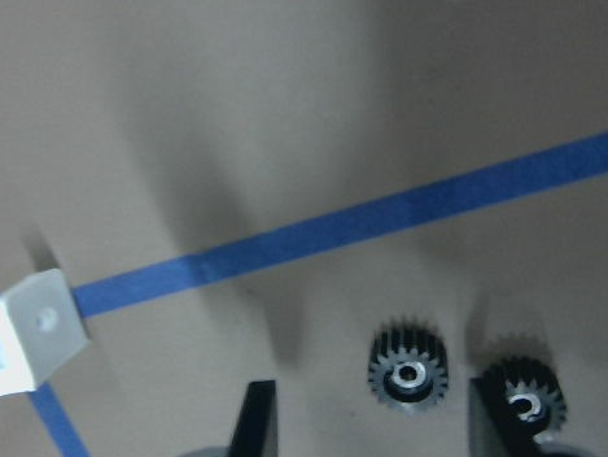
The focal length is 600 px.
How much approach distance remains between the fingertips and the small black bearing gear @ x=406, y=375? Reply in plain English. Projected onto the approach axis, the distance from the fingertips to the small black bearing gear @ x=406, y=375 comes to 0.6 centimetres.
